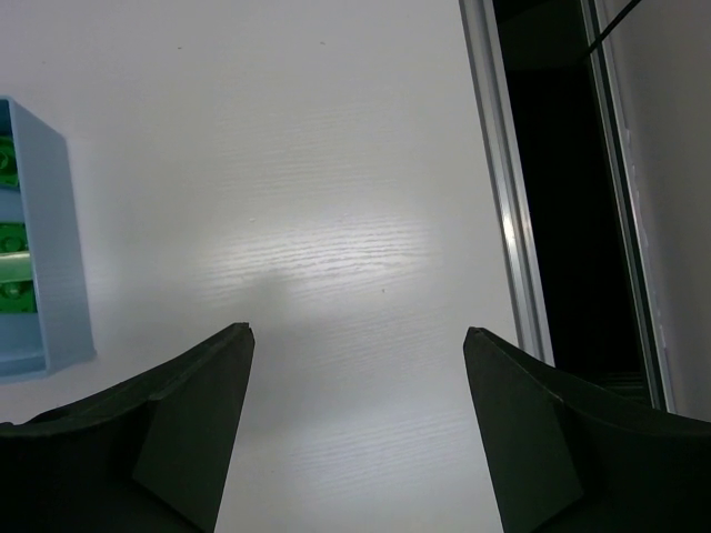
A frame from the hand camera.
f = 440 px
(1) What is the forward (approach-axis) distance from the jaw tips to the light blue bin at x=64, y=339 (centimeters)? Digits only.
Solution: 7.1
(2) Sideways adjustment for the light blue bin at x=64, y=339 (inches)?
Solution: left by 7.5
